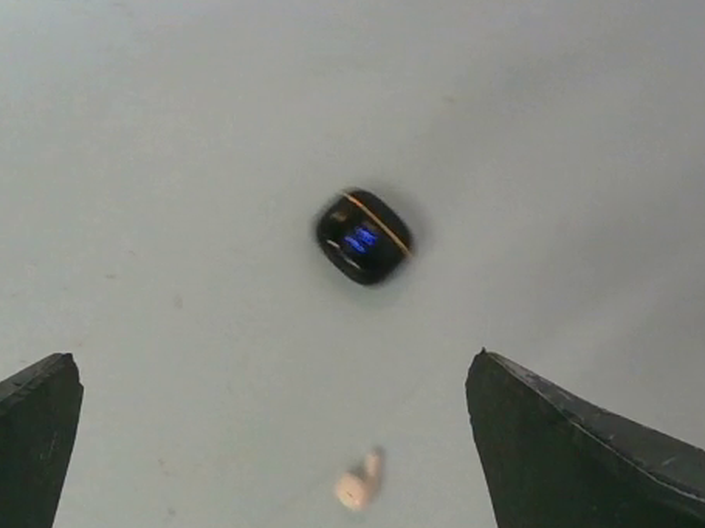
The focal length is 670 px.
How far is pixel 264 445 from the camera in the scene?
1.106 feet

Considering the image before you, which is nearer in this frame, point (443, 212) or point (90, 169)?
point (90, 169)

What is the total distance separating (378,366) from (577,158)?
190 mm

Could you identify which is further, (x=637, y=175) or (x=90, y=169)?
(x=637, y=175)

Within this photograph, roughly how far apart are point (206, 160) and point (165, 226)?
48 mm

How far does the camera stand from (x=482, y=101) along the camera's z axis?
438mm

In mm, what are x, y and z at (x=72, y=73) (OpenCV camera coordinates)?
(-166, -112, 379)

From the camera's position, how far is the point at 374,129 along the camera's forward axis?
0.413 meters

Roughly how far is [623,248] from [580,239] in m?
0.028

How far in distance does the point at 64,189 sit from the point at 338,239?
154 mm

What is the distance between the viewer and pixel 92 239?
35.0 cm

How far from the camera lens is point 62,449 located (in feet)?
0.426

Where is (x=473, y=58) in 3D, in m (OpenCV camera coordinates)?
(0.076, -0.133, 0.448)

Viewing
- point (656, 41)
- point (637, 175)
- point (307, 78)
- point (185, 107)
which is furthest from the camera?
point (656, 41)

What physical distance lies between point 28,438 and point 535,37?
435 millimetres

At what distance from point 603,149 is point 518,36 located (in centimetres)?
9.4

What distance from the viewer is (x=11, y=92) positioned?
36.7 cm

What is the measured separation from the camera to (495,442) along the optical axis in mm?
134

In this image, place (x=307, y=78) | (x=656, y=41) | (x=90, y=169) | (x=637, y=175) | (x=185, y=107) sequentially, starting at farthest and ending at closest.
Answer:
(x=656, y=41) > (x=637, y=175) > (x=307, y=78) > (x=185, y=107) > (x=90, y=169)

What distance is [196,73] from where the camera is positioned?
398 millimetres

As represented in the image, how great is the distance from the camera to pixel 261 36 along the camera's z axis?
417 millimetres

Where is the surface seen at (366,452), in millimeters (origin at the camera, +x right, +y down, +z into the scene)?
(6, 99, 348)

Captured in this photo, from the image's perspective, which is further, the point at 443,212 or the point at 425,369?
the point at 443,212
